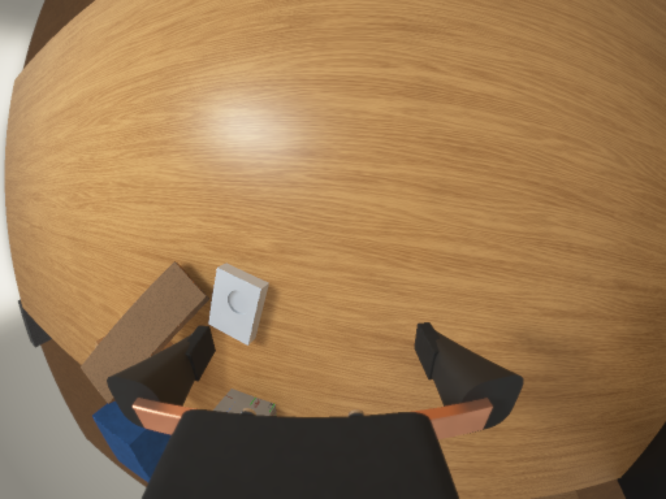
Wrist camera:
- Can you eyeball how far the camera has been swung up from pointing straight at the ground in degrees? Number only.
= 19
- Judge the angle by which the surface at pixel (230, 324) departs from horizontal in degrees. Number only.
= 0
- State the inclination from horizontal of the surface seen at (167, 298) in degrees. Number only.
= 39
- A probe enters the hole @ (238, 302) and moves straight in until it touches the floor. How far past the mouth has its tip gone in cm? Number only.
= 0.4
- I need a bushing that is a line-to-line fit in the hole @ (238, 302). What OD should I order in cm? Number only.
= 2.7
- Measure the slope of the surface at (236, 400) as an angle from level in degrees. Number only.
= 90
